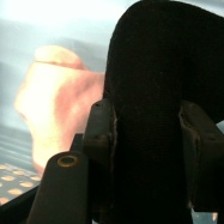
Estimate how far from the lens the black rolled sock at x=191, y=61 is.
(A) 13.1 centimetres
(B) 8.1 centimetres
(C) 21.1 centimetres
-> A
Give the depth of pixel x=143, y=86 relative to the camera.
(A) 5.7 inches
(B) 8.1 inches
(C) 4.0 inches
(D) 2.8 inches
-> C
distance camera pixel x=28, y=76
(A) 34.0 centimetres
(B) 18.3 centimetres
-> B
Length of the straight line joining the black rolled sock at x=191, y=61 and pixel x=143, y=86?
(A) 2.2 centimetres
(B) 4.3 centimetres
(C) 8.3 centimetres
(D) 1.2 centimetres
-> B
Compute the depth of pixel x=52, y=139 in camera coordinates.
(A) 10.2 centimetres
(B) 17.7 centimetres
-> B
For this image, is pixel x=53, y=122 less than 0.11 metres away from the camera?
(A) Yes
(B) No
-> B
